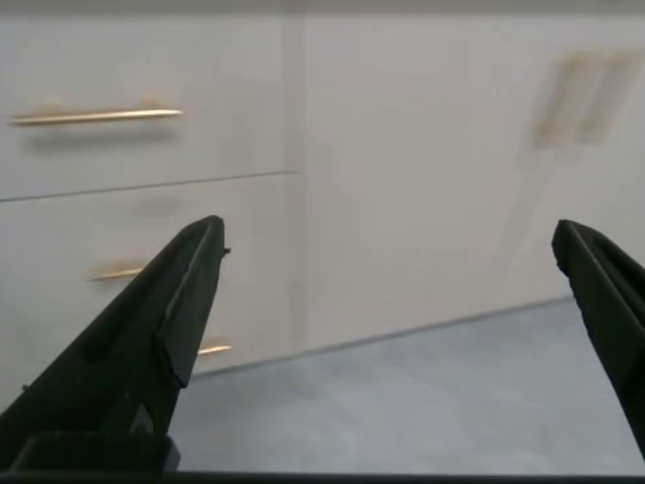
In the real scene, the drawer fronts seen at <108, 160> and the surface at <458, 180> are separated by 47.3 cm, point to point.
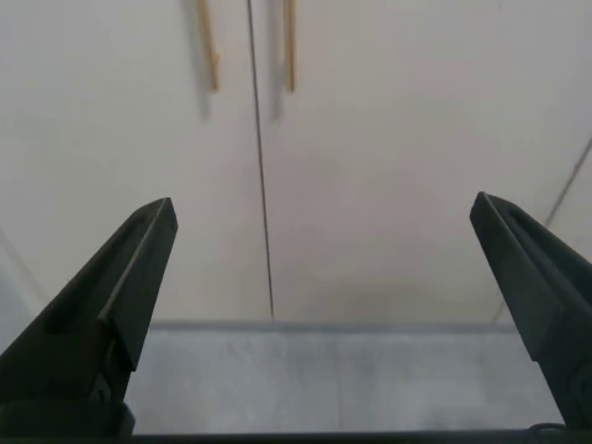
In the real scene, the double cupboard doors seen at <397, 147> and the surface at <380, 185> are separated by 6.1 cm, point to point.
